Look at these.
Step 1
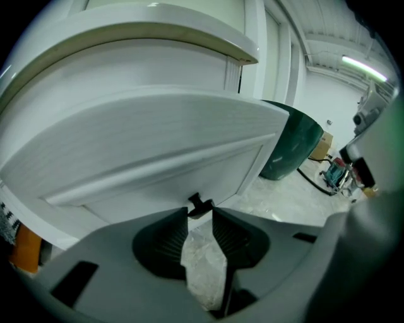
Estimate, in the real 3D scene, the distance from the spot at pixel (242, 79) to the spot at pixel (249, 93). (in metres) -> 0.198
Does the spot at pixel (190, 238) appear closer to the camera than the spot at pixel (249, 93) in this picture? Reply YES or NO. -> YES
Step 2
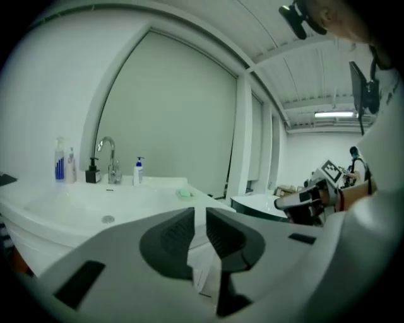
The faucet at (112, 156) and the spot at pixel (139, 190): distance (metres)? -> 0.246
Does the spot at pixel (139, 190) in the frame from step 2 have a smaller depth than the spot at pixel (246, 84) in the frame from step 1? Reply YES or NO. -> YES
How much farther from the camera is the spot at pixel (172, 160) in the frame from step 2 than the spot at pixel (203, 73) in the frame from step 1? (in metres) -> 0.729
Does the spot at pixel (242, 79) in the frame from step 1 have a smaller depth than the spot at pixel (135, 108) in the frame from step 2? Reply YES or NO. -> NO
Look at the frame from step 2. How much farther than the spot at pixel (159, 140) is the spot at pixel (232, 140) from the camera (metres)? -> 0.514
